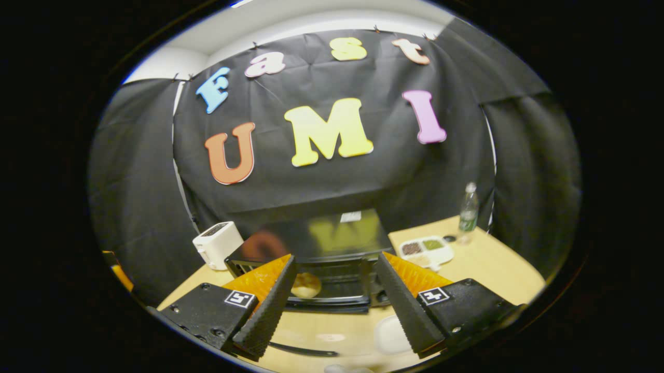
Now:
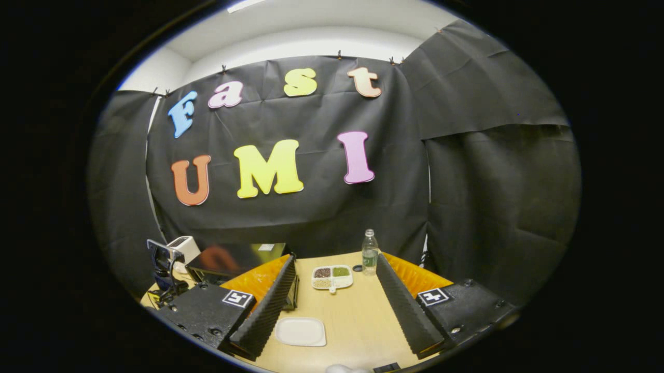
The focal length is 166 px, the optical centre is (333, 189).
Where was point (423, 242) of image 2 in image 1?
[490, 212]
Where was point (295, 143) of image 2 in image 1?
[358, 101]
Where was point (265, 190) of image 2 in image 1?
[328, 154]
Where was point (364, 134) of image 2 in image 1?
[428, 94]
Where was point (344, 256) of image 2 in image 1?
[427, 227]
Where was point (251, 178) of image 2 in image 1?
[309, 141]
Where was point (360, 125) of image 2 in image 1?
[420, 86]
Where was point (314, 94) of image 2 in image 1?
[366, 58]
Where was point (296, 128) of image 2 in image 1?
[354, 88]
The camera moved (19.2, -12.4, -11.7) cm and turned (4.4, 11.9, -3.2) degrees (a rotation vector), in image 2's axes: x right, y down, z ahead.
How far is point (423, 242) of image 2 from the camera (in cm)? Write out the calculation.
In image 1: (490, 212)
Lens distortion: too large to triangulate
Estimated depth ~ 92.9 cm
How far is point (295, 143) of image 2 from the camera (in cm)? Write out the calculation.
In image 1: (358, 101)
Lens distortion: too large to triangulate
Estimated depth ~ 81.6 cm
